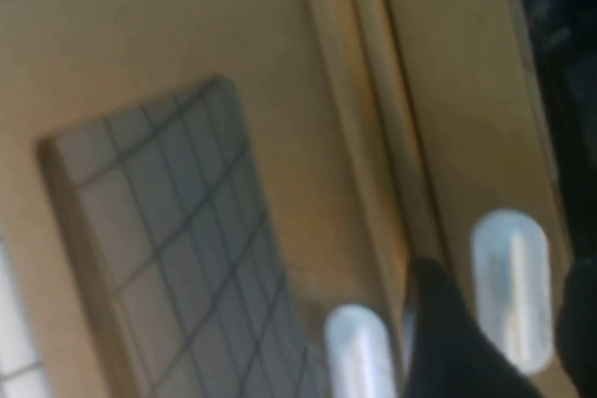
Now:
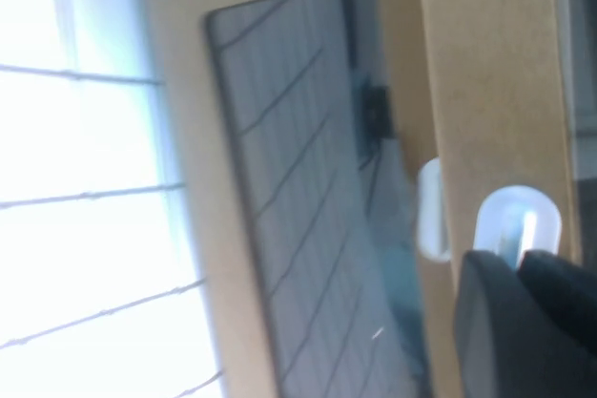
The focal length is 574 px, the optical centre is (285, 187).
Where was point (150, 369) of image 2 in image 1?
out of view
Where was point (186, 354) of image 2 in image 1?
out of view
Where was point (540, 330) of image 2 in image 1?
on the gripper
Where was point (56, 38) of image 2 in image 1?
out of view
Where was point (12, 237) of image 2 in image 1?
out of view
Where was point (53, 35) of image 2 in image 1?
out of view
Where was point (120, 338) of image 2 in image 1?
out of view
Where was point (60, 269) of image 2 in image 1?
out of view
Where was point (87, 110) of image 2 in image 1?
out of view
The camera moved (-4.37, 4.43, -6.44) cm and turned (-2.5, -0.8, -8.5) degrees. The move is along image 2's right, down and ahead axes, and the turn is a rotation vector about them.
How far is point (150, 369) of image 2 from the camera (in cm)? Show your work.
In image 1: out of view, so can't triangulate
Depth by eye: about 26.2 cm
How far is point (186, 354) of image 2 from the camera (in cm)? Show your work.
In image 1: out of view, so can't triangulate
Depth by eye: about 28.3 cm
